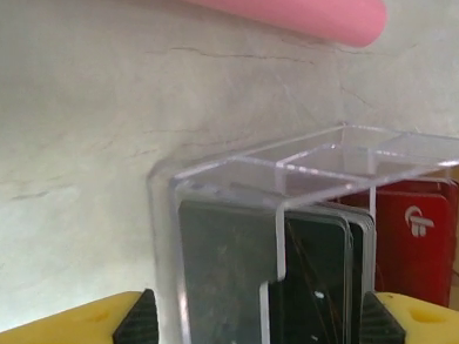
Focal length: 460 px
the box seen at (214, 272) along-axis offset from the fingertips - 49 mm
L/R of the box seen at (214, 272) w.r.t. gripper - Left
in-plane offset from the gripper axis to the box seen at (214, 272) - Left: 14 mm, down: 32 mm
